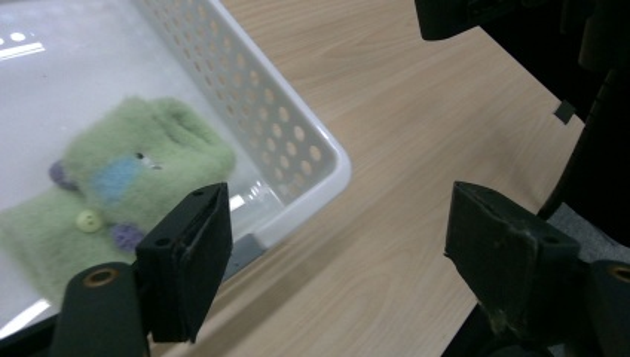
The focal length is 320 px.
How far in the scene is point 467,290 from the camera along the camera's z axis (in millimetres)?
254

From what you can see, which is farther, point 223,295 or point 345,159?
point 223,295

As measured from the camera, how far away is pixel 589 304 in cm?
6.0

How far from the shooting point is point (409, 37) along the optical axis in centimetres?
39.6

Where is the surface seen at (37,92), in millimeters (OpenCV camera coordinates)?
(-189, -59, 218)

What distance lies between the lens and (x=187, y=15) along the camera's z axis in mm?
222

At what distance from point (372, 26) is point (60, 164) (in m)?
0.343

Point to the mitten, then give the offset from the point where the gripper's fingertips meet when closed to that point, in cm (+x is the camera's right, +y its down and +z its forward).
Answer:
(112,194), offset (-10.7, 0.0, 4.0)

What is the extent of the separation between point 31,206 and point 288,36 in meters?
0.259

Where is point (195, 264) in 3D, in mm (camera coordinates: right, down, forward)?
(-26, 18, 69)

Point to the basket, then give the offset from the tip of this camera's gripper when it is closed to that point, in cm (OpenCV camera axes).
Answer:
(297, 145), offset (-2.0, -2.7, 7.8)

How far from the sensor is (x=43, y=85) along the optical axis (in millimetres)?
222

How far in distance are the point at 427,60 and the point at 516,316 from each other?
0.372 meters

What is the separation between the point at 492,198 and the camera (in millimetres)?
85

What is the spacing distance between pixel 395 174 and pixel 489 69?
0.252 m

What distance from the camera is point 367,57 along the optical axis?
351 mm

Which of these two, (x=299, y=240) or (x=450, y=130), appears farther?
(x=450, y=130)

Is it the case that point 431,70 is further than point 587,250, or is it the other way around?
point 587,250

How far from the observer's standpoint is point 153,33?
27.4 cm
